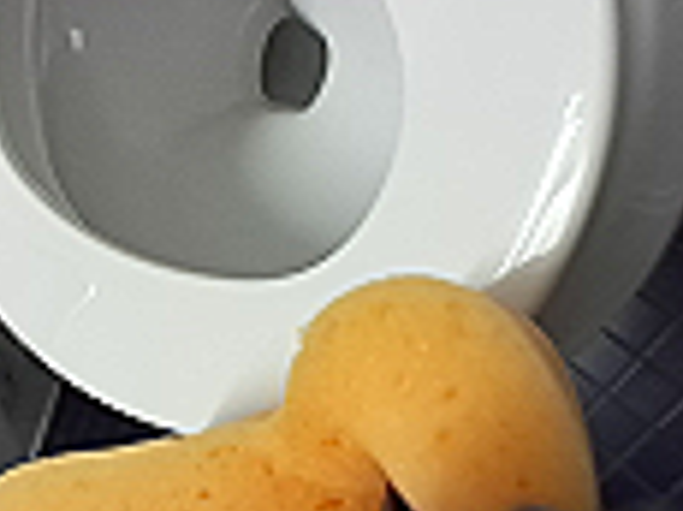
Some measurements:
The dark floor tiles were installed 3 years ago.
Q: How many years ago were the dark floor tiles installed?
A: The dark floor tiles were installed 3 years ago.
Q: am i right that the surface at (74,424) is further from camera than the bowl at (163,151)
(Y/N)
A: Y
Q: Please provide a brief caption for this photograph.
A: Toilet bowl behind a speckled orange form
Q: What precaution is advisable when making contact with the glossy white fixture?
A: Touch gently and sanitise afterwards
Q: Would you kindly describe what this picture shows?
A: The picture shows a white toilet bowl viewed from above, with a rounded, speckled yellow-orange object in the foreground.
Q: the depth at the surface at (193,383)? In centimeters, please.
A: 22.9 cm
